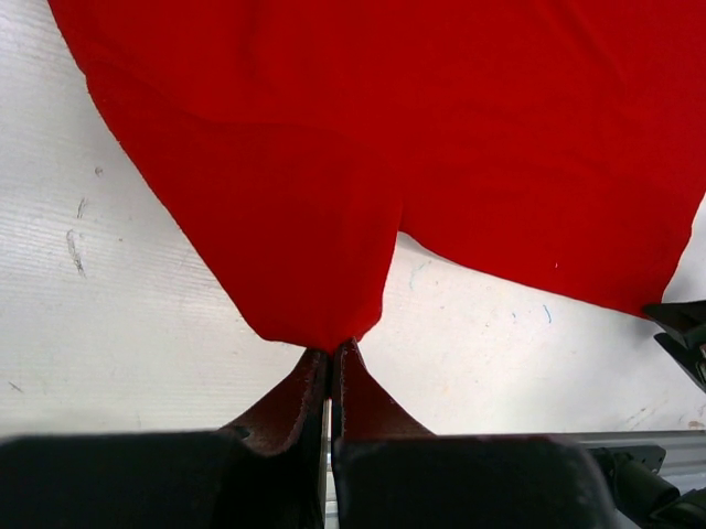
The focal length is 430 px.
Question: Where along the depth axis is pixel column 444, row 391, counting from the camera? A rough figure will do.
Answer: 39cm

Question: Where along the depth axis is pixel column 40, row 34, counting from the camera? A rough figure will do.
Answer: 21cm

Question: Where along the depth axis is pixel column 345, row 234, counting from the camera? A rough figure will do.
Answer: 26cm

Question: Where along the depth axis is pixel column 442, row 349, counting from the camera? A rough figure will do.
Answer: 38cm

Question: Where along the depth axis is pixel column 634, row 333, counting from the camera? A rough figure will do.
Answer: 49cm

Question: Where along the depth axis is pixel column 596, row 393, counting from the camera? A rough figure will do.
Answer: 49cm

